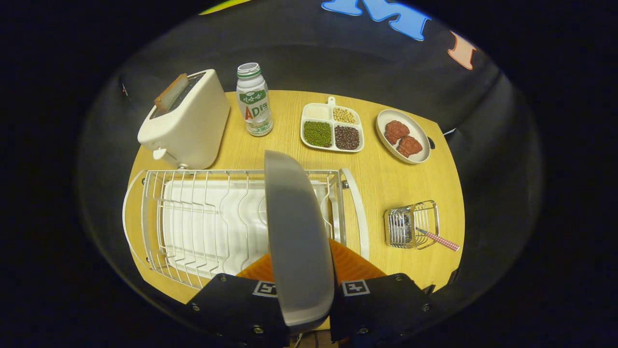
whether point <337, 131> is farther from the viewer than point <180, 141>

Yep

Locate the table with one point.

<386, 179>

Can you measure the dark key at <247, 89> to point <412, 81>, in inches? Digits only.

No dark key in view

